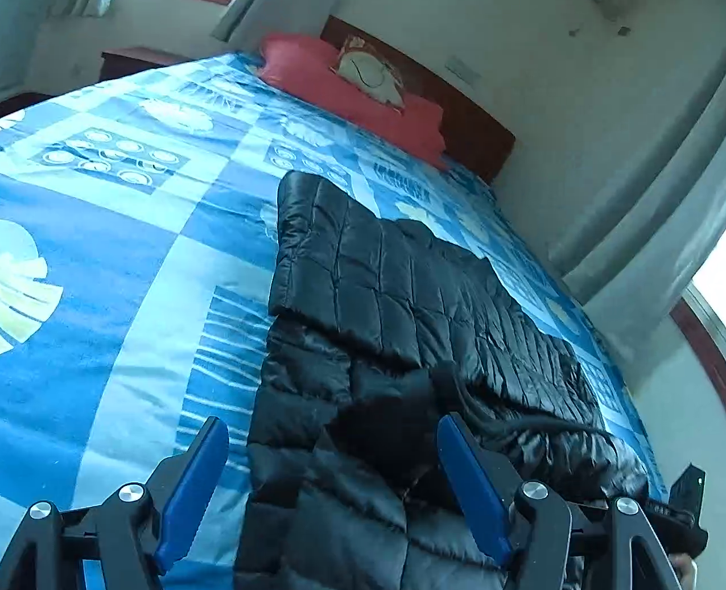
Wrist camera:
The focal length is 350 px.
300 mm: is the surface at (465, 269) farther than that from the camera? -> yes
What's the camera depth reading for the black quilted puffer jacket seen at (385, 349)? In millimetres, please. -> The range from the camera to the black quilted puffer jacket seen at (385, 349) is 244 mm.
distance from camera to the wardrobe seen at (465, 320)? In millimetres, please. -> I'd need a view that shows the wardrobe, and this one doesn't.
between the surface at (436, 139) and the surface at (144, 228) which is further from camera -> Depth comparison of the surface at (436, 139) and the surface at (144, 228): the farther is the surface at (436, 139).
